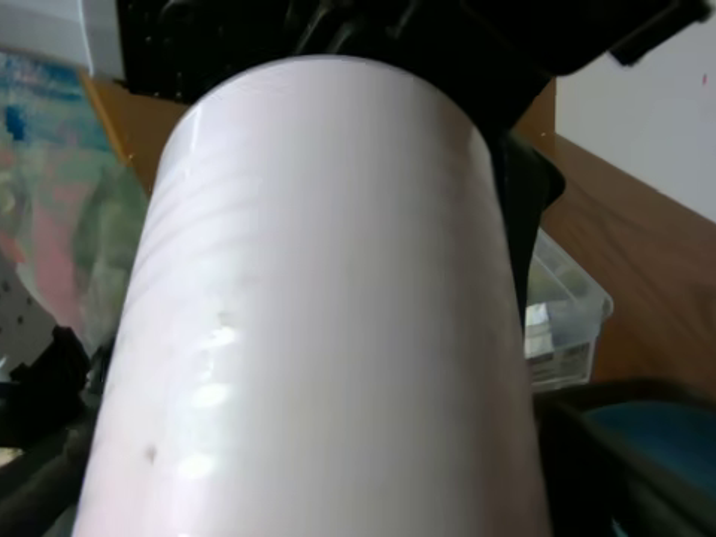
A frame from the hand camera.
**Question:** What depth would a depth sensor at the camera report for pixel (78, 308)?
**Answer:** 104.4 centimeters

**Question:** From the camera, how far is pixel (651, 276)?
**Answer:** 56.7 centimeters

**Question:** Which would the camera see as farther away: pixel (578, 134) or pixel (354, 327)?
**Answer:** Pixel (578, 134)

**Question:** Can you estimate how far pixel (674, 297) is from pixel (354, 327)?
**Answer:** 58.2 centimeters

**Question:** What depth does the camera see pixel (276, 269) at?
**Answer:** 6.2 centimeters

**Question:** what depth is pixel (434, 176) at
**Answer:** 7.5 centimeters

**Question:** What's the distance from my viewpoint to pixel (674, 297)?
**Answer:** 53.2 centimeters

